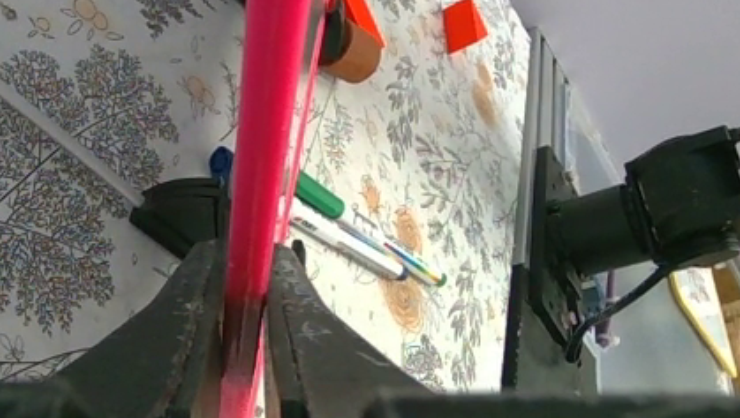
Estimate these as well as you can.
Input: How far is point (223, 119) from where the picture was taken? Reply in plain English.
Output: The camera is 32.3 centimeters from point (223, 119).
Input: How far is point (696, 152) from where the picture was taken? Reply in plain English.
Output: The camera is 56.6 centimeters from point (696, 152).
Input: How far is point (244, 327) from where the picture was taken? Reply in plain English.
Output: The camera is 12.2 centimeters from point (244, 327).
